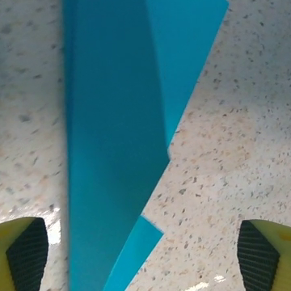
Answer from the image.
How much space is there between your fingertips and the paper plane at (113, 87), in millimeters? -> 67 mm.
